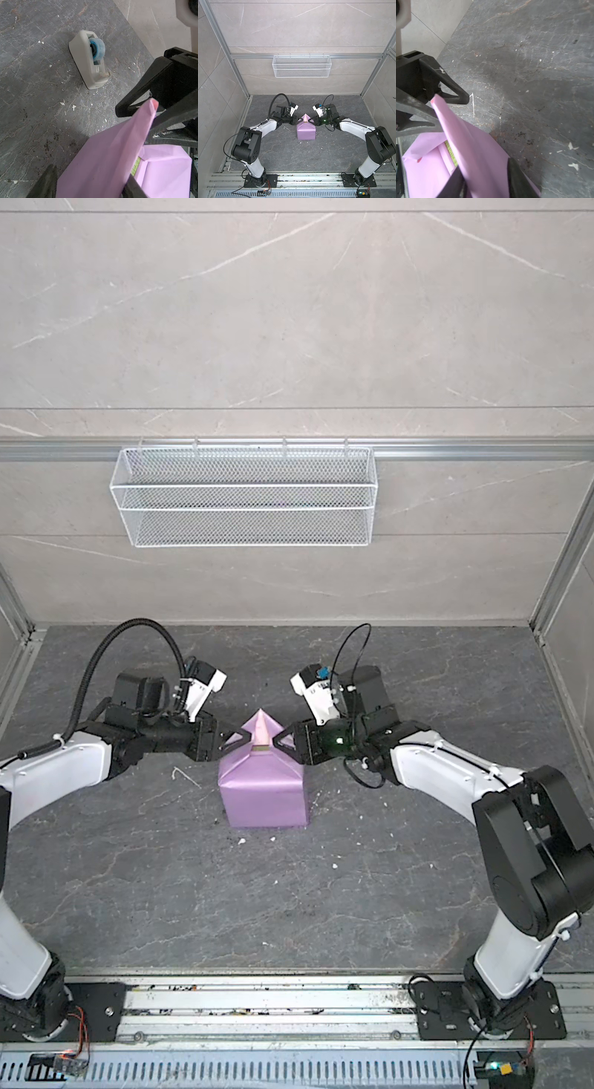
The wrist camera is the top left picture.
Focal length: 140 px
Could you estimate how far the white plastic tape dispenser at pixel (88, 59) is from the camera in cm?
Answer: The camera is 28.6 cm from the white plastic tape dispenser at pixel (88, 59).
Is the white plastic tape dispenser at pixel (88, 59) higher or lower than the gripper's aim point in the wrist camera, and by what distance in cm?
Answer: Just 2.1 cm up.
What lateral correction lines the TCP up with the white plastic tape dispenser at pixel (88, 59) in cm?
Answer: Looks like 0.9 cm to the right.
